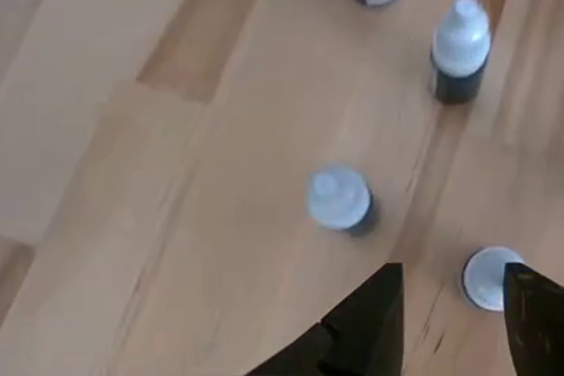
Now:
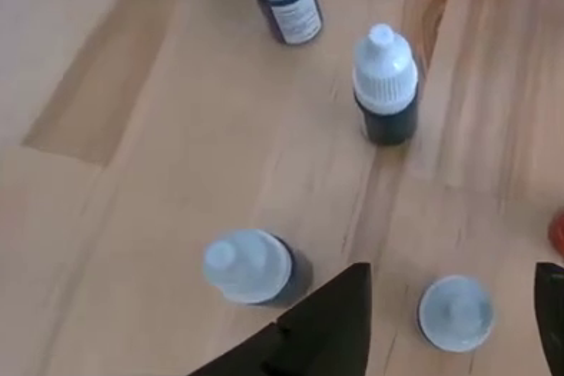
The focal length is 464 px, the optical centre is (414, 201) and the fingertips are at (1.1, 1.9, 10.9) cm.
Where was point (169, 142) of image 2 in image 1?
[261, 87]
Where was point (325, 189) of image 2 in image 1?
[394, 138]
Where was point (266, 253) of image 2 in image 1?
[356, 188]
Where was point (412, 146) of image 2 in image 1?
[475, 106]
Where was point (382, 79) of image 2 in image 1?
[460, 46]
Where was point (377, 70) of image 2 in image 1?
[457, 38]
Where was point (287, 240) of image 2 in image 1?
[365, 180]
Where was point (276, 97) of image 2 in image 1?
[355, 53]
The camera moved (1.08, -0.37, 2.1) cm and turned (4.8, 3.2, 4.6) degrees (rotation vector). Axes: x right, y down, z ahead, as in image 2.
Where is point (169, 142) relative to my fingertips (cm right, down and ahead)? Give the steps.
Match in image 1: (261, 87)
Lens distortion: small
Without the rotation = (261, 87) rotated by (-4.8, -3.2, -4.6) degrees = (227, 139)
Parallax in x = 227 - 169 = 58 px
Pixels from centre = 227 - 414 = -187 px
Depth = (focal length * move right - pixels from centre * move ahead) / parallax = (464 * 1.08 - (-187) * 2.1) / 58 = (501.12 - (-392.7)) / 58 = 893.82 / 58 = 15.4 cm
Right of the camera = (x - centre x) * depth / focal length = (169 - 414) * 15.4 / 464 = -8.1 cm
Down from the camera = (y - centre y) * depth / focal length = (142 - 201) * 15.4 / 464 = -2.0 cm
From the fingertips = (right, down, depth) - fingertips = (-8.1, -2.0, 15.4) - (1.1, 1.9, 10.9) = (-9.2, -3.9, 4.5) cm
Between the fingers? no
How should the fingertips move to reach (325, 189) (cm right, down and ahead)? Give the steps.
Match in image 1: (394, 138)
Lens distortion: small
Without the rotation = (394, 138) rotated by (-4.8, -3.2, -4.6) degrees = (365, 180)
Parallax in x = 365 - 325 = 40 px
Pixels from centre = 365 - 414 = -49 px
Depth = (focal length * move right - pixels from centre * move ahead) / parallax = (464 * 1.08 - (-49) * 2.1) / 40 = (501.12 - (-102.9)) / 40 = 604.02 / 40 = 15.1 cm
Right of the camera = (x - centre x) * depth / focal length = (325 - 414) * 15.1 / 464 = -2.9 cm
Down from the camera = (y - centre y) * depth / focal length = (189 - 201) * 15.1 / 464 = -0.4 cm
From the fingertips = (right, down, depth) - fingertips = (-2.9, -0.4, 15.1) - (1.1, 1.9, 10.9) = (-4.0, -2.3, 4.2) cm
Between the fingers? no
